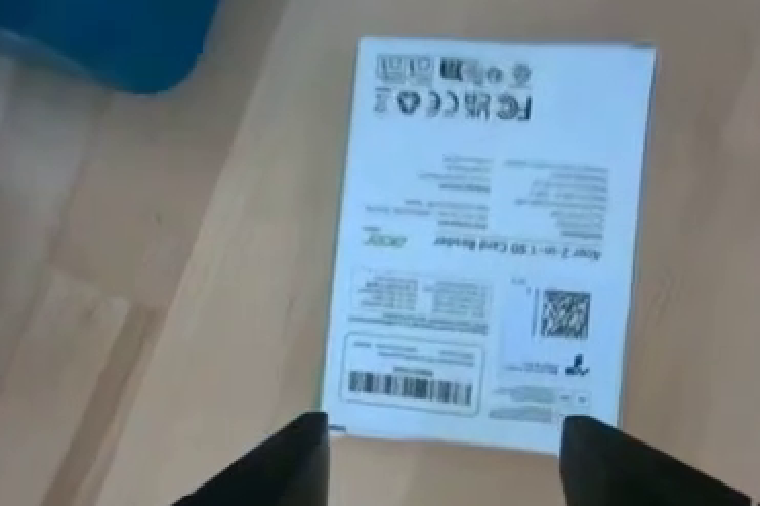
1. From this vantage point, how far off is the white printed card? Reply in plain English.
Its depth is about 18.8cm.
2. Give me the width of the white printed card, please. Reply in plain English.
Maybe 8.4cm.
